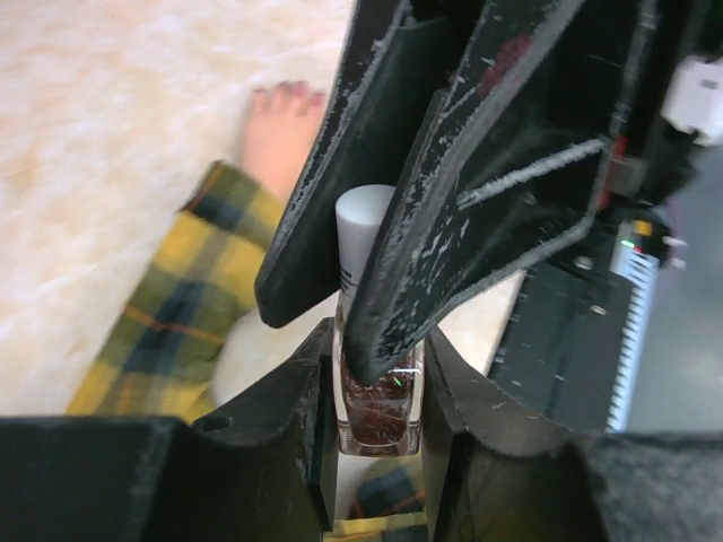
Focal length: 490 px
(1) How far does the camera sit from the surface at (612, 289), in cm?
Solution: 49.7 centimetres or so.
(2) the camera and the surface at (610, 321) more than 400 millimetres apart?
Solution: yes
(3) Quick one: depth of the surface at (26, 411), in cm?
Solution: Around 35.7 centimetres.
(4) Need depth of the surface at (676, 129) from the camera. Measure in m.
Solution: Looks like 0.400 metres.
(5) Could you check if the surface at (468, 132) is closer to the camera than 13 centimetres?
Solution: yes
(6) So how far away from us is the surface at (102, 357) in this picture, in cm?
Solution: Around 33.9 centimetres.
